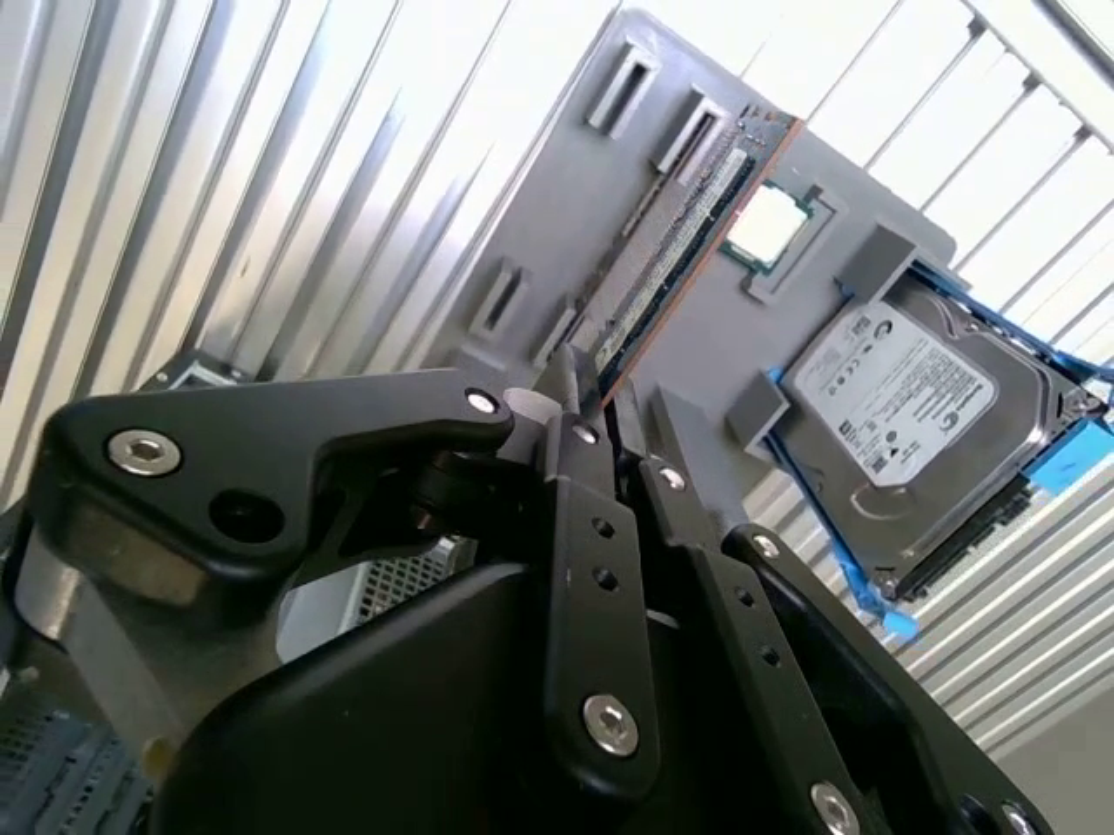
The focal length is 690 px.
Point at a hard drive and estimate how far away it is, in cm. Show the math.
Location: (914, 420)
Opposite edges: (829, 522), (1005, 332)
Size in pixels = √((1005 − 829)² + (522 − 332)²) = 259 px
Real size ≈ 10.2 cm
Depth = focal length × real size / size in pixels = 690 × 10.2 / 259 = 27.2 cm
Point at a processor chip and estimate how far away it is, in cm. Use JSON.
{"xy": [765, 228], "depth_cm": 32.6}
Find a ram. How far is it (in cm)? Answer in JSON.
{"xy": [681, 228], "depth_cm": 14.0}
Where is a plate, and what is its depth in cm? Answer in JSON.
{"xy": [575, 192], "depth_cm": 32.6}
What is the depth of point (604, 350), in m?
0.148
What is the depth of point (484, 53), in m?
0.301
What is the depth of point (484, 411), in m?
0.108
